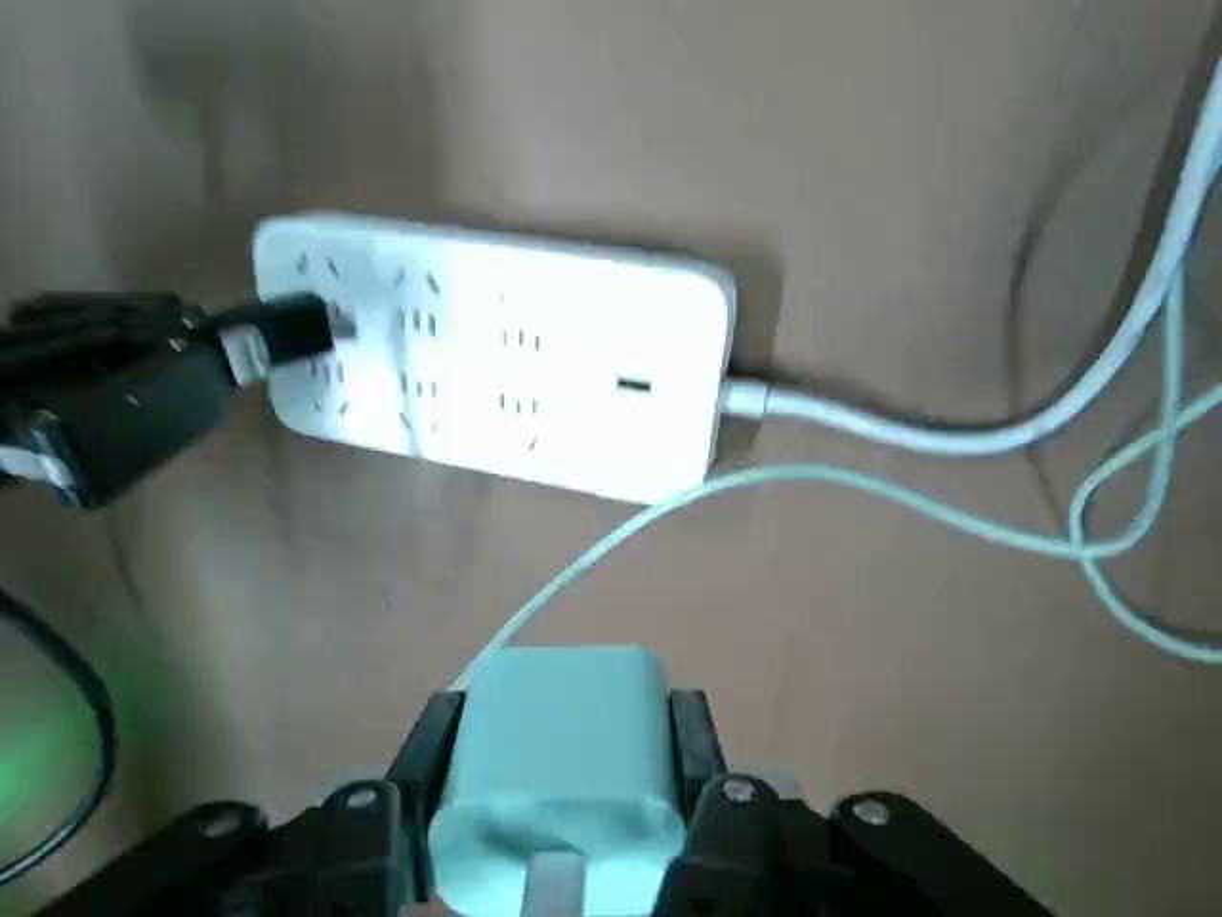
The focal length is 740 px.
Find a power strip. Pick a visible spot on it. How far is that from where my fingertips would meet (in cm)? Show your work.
Where the fingertips would meet: pixel (572, 720), depth ≈ 15.6 cm
Power strip: pixel (562, 363), depth ≈ 26.7 cm
Ahead = object depth - fingertip depth = 26.7 - 15.6 = 11.1 cm
Right of the fingertips ≈ -1.0 cm
Down from the fingertips ≈ -9.0 cm
Distance = sqrt(ahead^2 + right^2 + down^2) = sqrt(11.1^2 + (-1.0)^2 + (-9.0)^2) = 14.3 cm
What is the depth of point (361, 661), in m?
0.392
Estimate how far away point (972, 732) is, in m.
0.321
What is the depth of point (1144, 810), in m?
0.316
